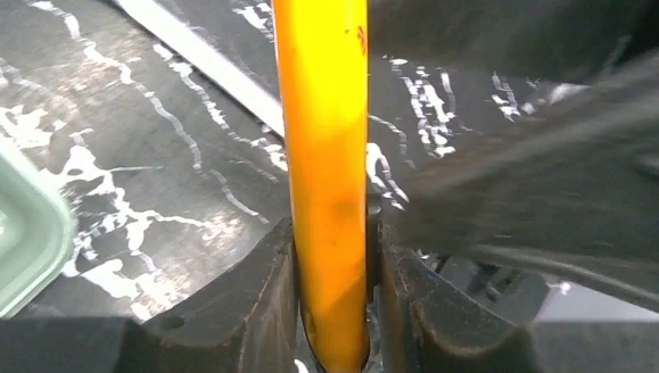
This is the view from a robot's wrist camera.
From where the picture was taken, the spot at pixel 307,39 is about 8 cm away.
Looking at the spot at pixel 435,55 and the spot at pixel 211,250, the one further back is the spot at pixel 211,250.
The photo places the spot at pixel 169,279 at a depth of 31 cm.
